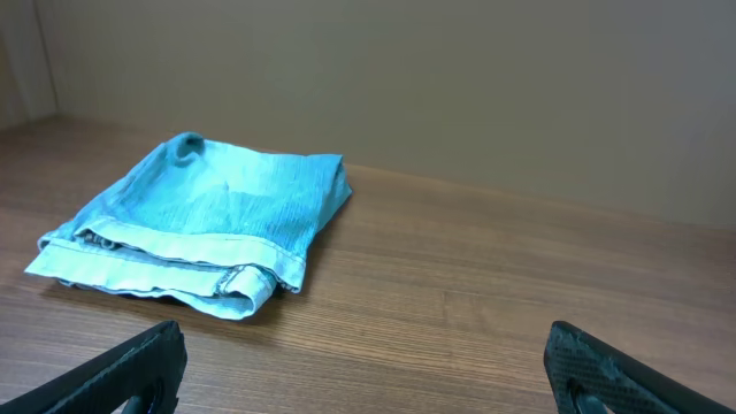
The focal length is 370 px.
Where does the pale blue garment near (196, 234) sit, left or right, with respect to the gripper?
The pale blue garment near (196, 234) is positioned to the gripper's left.
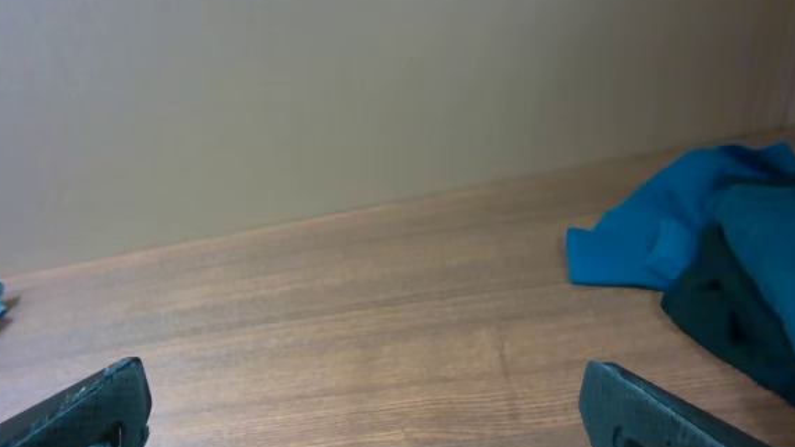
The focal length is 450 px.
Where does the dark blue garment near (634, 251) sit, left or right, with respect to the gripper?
The dark blue garment near (634, 251) is positioned to the gripper's right.
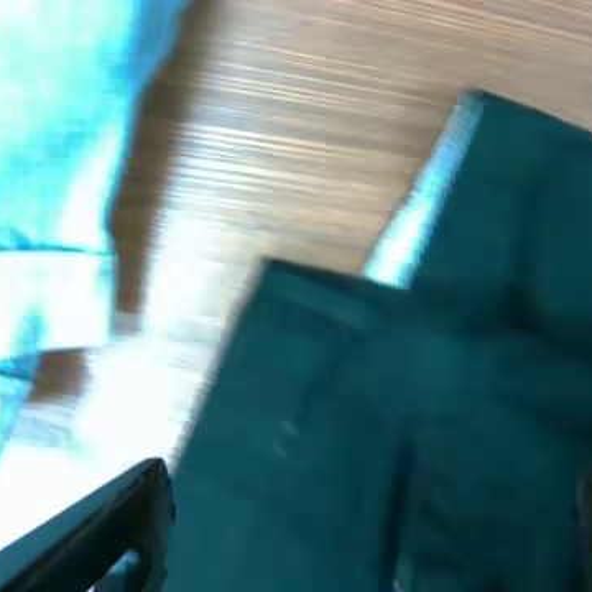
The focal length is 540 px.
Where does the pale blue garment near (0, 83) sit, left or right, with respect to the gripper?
The pale blue garment near (0, 83) is positioned to the gripper's left.
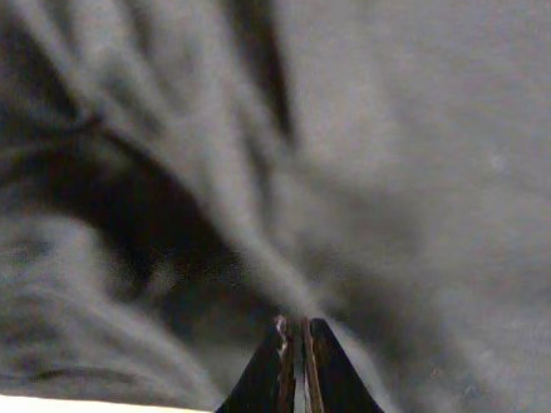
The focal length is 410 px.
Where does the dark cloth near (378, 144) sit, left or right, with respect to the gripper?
The dark cloth near (378, 144) is positioned to the gripper's right.
